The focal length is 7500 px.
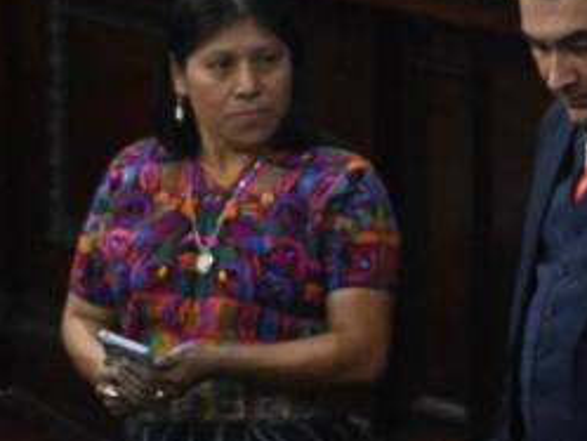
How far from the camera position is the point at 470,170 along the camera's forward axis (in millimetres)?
11562

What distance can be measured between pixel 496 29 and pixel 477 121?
0.32 m

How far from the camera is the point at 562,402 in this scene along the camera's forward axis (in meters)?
9.42

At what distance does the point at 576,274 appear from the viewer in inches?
370

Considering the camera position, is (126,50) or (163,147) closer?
(163,147)

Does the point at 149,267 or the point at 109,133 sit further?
the point at 109,133

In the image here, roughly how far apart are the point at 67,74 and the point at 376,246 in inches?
141

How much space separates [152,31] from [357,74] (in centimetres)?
109

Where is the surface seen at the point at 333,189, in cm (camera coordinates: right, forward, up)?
(5, 988, 4)

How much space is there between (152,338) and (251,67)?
1.39 ft

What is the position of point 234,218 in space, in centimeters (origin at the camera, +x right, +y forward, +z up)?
(-8, 989, 0)

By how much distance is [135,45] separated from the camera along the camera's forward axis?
1303 centimetres

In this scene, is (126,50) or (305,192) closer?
(305,192)

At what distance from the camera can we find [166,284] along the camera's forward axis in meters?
9.98

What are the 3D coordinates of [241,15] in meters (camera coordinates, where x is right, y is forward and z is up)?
(-0.07, 9.89, 0.27)

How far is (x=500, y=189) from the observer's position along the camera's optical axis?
1151cm

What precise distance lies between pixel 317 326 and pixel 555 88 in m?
0.93

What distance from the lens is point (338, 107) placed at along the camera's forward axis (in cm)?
1198

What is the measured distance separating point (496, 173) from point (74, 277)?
1485mm

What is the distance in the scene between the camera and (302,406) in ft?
32.7

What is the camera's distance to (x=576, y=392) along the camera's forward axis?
30.8 ft
